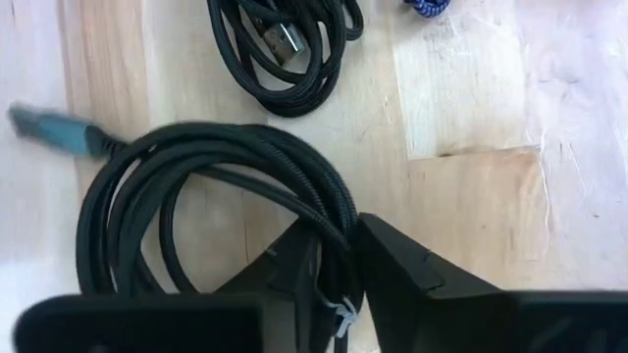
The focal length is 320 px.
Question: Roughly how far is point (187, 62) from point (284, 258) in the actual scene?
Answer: Roughly 3.4 in.

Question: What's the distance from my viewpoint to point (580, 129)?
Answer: I'd say 4.1 in.

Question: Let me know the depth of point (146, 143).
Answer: It's about 4.1 in away.

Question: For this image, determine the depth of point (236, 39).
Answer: Close to 4.3 in.

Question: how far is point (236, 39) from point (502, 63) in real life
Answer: roughly 3.6 in

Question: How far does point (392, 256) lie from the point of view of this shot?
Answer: Somewhere near 2.9 in.

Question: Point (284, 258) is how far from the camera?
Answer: It's roughly 2.8 in from the lens.

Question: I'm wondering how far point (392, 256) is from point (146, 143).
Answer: Around 3.3 in, point to point.

